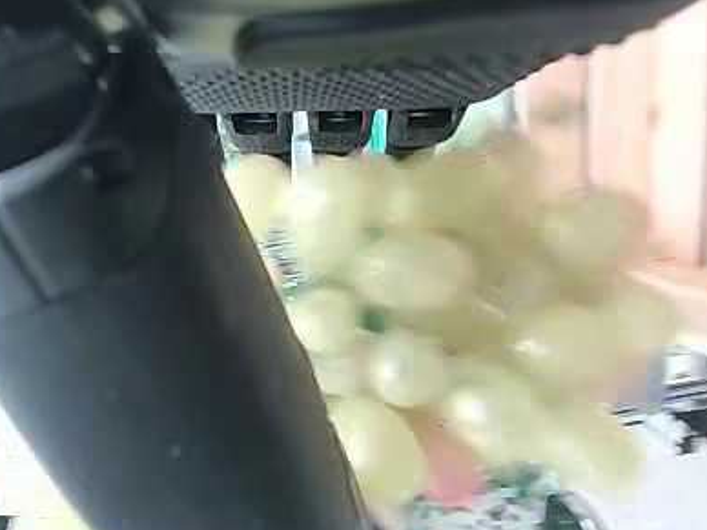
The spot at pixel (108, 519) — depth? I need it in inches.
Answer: 2.7 inches
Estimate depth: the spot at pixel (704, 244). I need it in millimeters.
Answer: 498 millimeters
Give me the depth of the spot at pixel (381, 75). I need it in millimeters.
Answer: 77 millimeters
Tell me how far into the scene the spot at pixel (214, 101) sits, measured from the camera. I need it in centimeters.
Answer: 8.5 centimeters
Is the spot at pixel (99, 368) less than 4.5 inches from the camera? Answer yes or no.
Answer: yes
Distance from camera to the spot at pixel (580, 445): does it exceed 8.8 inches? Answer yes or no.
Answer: no
